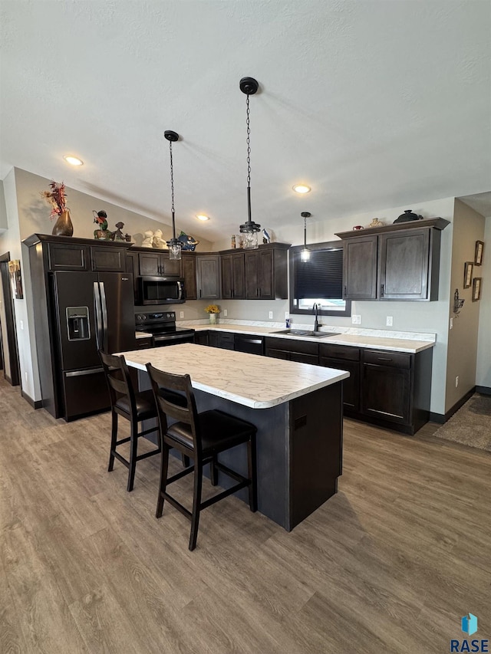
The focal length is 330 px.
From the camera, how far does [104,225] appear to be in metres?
4.52

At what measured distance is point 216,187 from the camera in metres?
4.16

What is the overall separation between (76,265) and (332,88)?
3.33 m

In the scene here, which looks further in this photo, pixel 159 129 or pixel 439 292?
pixel 439 292

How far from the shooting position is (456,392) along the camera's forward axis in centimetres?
407

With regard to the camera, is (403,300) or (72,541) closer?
(72,541)

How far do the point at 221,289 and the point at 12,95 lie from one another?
3.59m

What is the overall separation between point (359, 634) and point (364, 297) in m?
3.11

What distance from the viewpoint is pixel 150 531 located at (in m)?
2.17

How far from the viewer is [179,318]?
608 cm

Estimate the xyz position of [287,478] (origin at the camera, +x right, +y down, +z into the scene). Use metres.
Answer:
(0.26, 0.94, 2.07)

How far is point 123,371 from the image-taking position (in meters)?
2.48

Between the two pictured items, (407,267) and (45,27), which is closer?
(45,27)

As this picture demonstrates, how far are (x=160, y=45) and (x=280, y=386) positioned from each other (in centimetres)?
236

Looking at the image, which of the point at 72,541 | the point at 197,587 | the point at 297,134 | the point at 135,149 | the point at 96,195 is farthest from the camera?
the point at 96,195

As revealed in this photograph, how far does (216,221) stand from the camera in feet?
17.6

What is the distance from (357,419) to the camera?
3.89 meters

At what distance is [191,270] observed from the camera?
19.0 feet

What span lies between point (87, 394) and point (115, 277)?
1.52 m

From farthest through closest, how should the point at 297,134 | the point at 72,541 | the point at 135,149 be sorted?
1. the point at 135,149
2. the point at 297,134
3. the point at 72,541

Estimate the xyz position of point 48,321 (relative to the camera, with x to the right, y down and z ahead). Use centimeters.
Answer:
(-232, -6, 394)

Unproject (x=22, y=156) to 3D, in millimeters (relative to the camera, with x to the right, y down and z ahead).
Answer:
(-2623, -2004, 3924)

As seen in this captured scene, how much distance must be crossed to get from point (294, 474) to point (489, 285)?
13.6ft
